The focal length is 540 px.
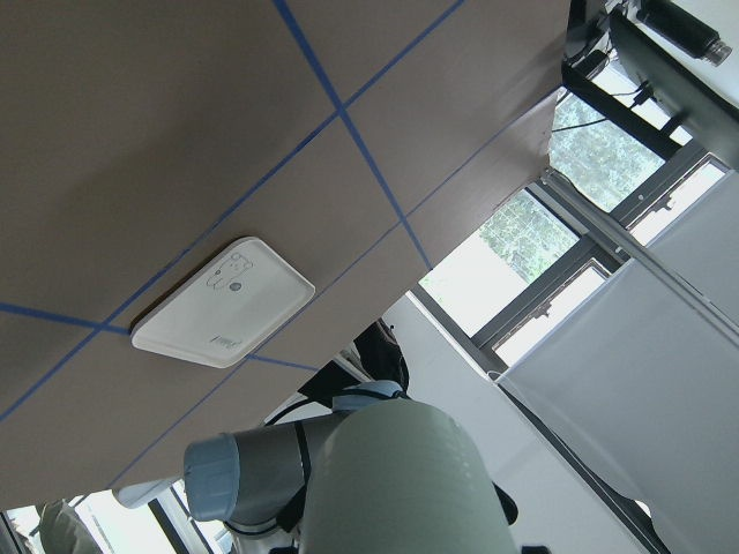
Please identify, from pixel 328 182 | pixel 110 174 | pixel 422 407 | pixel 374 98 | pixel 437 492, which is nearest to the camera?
pixel 437 492

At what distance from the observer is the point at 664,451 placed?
2457 millimetres

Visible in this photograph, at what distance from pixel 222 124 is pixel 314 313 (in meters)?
0.531

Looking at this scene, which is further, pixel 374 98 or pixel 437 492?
pixel 374 98

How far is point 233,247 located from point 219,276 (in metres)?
0.056

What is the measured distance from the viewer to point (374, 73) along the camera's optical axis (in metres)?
0.637

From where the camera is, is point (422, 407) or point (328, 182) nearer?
point (422, 407)

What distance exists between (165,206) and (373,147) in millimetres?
306

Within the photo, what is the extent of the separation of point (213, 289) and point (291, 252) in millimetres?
142

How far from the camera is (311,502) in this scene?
154 millimetres

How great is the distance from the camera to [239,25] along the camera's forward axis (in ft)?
1.557

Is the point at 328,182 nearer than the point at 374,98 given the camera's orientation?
No

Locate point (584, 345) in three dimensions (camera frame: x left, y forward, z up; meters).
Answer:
(-1.036, 2.580, -0.320)

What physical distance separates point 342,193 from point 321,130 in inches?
6.07

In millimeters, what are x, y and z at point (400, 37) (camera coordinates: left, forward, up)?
(-36, 624, 282)

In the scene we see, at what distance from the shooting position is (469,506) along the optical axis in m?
0.134

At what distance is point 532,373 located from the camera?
2.660 m

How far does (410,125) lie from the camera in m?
0.775

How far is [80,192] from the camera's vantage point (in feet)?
1.631

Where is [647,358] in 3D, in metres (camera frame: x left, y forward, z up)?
(-1.287, 2.483, -0.367)

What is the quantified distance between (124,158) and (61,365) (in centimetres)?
32.2

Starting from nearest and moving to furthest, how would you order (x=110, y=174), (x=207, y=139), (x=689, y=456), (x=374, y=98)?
(x=110, y=174) → (x=207, y=139) → (x=374, y=98) → (x=689, y=456)

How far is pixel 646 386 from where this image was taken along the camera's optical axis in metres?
2.479
